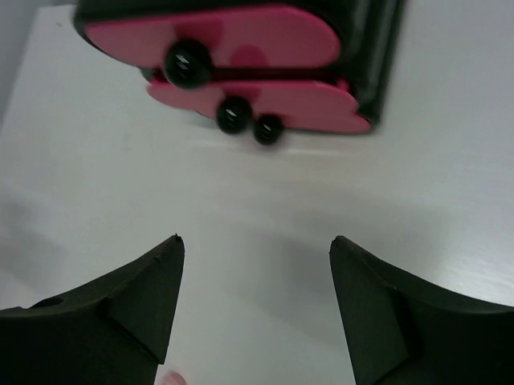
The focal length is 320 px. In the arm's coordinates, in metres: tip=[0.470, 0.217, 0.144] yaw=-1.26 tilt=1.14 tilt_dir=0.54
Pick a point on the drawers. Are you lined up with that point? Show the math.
Drawers: at (242, 41)
Going straight down, the gripper lands at: (335, 254)
Offset right in the image ≈ -0.005 m
Offset up in the image ≈ 0.109 m
Image right, in the arm's axes = (cos(yaw), sin(yaw)) = (cos(-1.26), sin(-1.26)) = (0.306, -0.952)
Image up, in the arm's axes = (-sin(yaw), cos(yaw)) = (0.952, 0.306)
Move = offset right × image right + offset up × image up = -0.005 × (0.306, -0.952) + 0.109 × (0.952, 0.306) = (0.102, 0.038) m
Goal = tip + move = (0.470, 0.217) + (0.102, 0.038) = (0.572, 0.255) m
Distance to move = √(0.102² + 0.038²) = 0.109 m
Lined up (within 0.02 m)? 0.109 ≥ 0.02, so no
